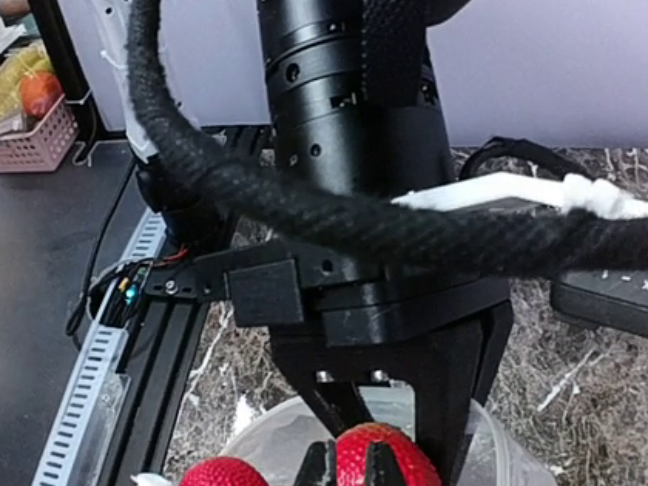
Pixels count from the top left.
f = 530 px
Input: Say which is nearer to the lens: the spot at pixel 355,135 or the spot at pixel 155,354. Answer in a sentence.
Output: The spot at pixel 355,135 is closer.
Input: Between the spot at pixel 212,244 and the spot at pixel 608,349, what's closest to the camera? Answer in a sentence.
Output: The spot at pixel 608,349 is nearer the lens.
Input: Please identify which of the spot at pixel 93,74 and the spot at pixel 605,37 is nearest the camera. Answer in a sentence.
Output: The spot at pixel 605,37 sits closer.
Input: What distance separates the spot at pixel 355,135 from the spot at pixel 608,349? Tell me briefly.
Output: Estimated: 16.5 inches.
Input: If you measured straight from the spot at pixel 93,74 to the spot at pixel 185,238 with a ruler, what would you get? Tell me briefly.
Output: About 13.4 inches.
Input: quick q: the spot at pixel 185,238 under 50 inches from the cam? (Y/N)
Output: Y
